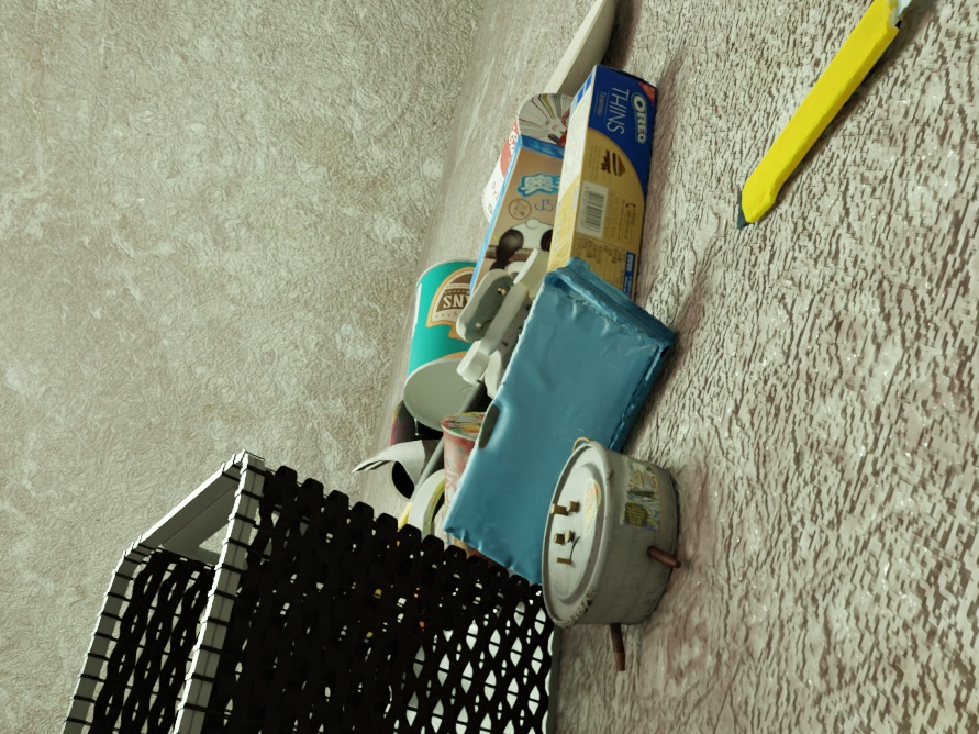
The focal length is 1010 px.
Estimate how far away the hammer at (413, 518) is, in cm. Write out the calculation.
Edges: (266, 488), (485, 395)
Actual size across the line of sight ≈ 20.6 cm
Apparent size = sqrt((485 - 266)^2 + (488 - 395)^2) = 238 px
Depth = focal length * actual size / apparent size = 1010 * 20.6 / 238 = 87.4 cm
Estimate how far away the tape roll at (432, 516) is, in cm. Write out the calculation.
Edges: (439, 470), (464, 559)
Actual size across the line of sight ≈ 7.7 cm
Apparent size = sqrt((464 - 439)^2 + (559 - 470)^2) = 92 px
Depth = focal length * actual size / apparent size = 1010 * 7.7 / 92 = 84.5 cm
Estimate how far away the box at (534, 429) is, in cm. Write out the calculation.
Edges: (619, 290), (487, 557)
Actual size across the line of sight ≈ 19.7 cm
Apparent size = sqrt((619 - 487)^2 + (557 - 290)^2) = 298 px
Depth = focal length * actual size / apparent size = 1010 * 19.7 / 298 = 66.8 cm
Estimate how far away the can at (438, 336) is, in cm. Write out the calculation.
Edges: (441, 263), (436, 431)
Actual size across the line of sight ≈ 16.5 cm
Apparent size = sqrt((441 - 436)^2 + (431 - 263)^2) = 168 px
Depth = focal length * actual size / apparent size = 1010 * 16.5 / 168 = 99.2 cm
